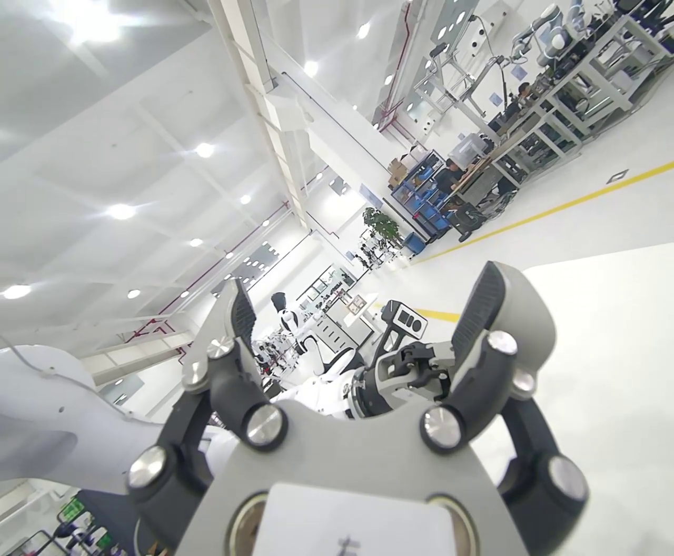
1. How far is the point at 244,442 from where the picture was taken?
It's 6 cm away.
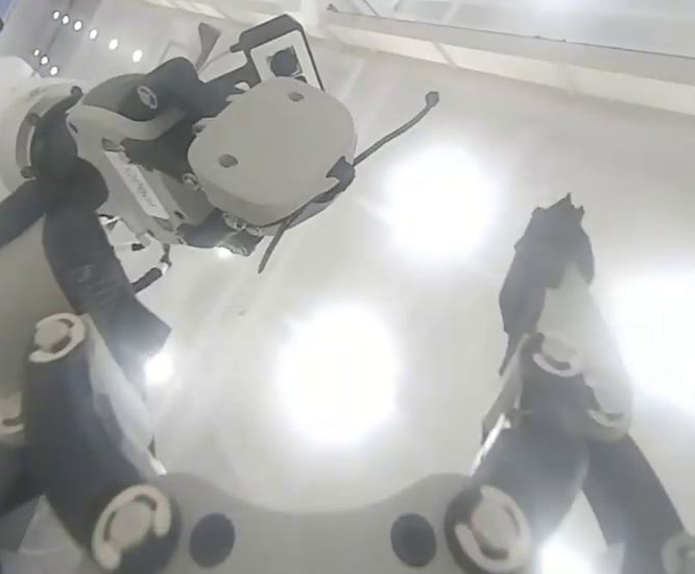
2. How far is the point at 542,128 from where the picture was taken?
It's 442 cm away.
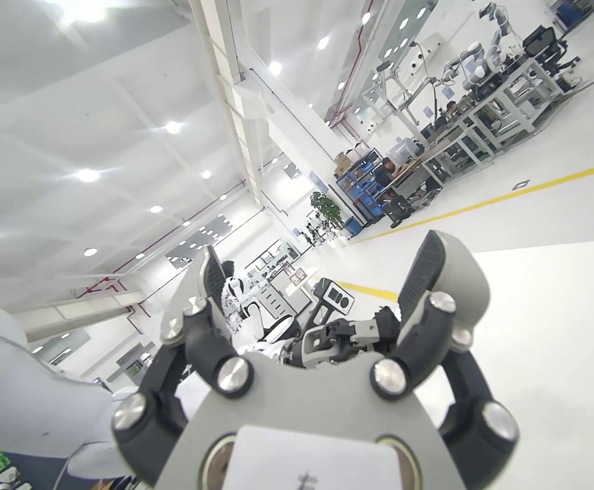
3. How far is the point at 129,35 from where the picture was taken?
It's 336 cm away.
